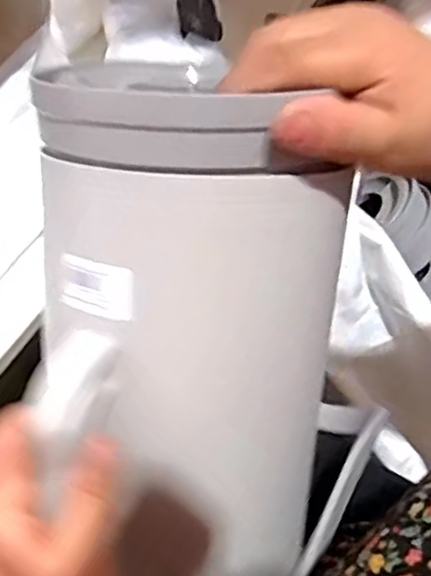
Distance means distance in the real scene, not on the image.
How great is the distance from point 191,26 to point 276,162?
377mm

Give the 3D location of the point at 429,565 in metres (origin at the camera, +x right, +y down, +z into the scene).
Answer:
(0.082, 0.108, 0.278)

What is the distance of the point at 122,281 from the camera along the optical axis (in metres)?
0.296

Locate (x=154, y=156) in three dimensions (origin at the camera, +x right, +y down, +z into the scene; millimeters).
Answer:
(-26, -53, 271)

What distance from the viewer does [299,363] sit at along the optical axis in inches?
14.55

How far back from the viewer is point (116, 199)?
282 mm

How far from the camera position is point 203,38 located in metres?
0.608

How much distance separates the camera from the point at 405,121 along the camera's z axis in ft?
0.923

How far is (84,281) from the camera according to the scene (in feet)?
0.999

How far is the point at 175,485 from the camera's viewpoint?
0.331 m

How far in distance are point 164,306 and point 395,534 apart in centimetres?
14.0

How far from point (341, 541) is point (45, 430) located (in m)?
0.251

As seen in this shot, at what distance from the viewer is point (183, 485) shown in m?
0.333

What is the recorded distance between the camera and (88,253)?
0.973 feet

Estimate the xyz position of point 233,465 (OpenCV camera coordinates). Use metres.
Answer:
(0.008, 0.091, 0.352)
